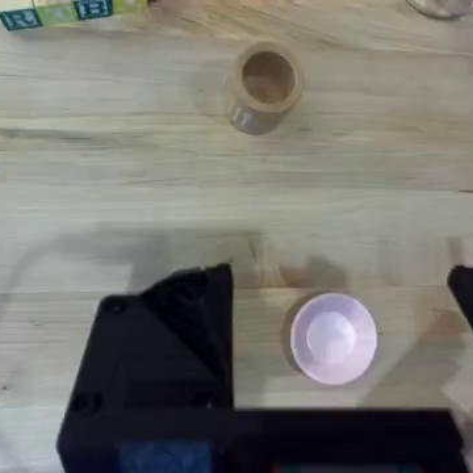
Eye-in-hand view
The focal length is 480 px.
From this photo, how wide is the pink plate? 3.2 inches
How far into the scene is the pink plate, counting from the camera? 16.8 inches
Depth reading at the container? 16.4 inches
